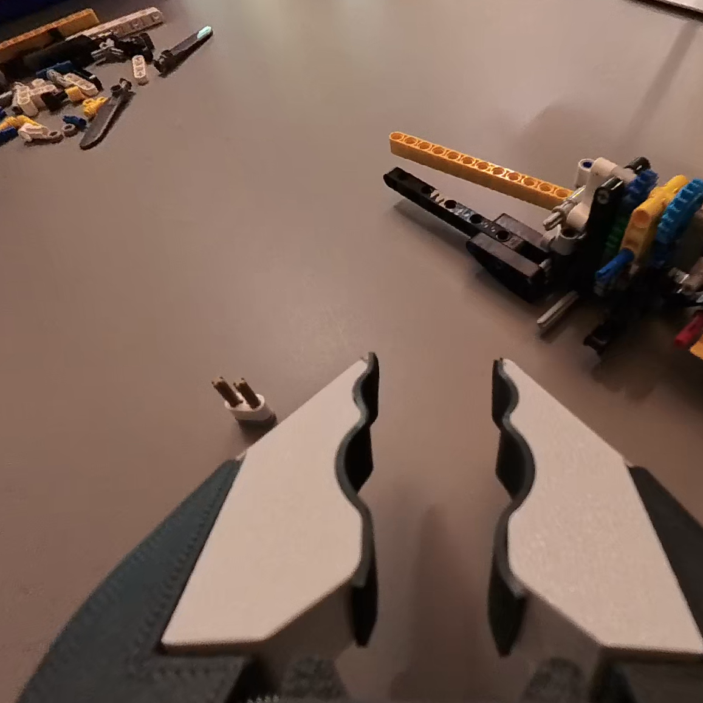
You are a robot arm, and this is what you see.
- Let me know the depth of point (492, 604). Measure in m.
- 0.137 m.
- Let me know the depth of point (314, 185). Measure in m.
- 0.287 m.
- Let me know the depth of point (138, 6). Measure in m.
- 0.463 m.
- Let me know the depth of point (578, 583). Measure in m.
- 0.062 m.
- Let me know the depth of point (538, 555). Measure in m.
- 0.068 m.
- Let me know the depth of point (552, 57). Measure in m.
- 0.322 m.
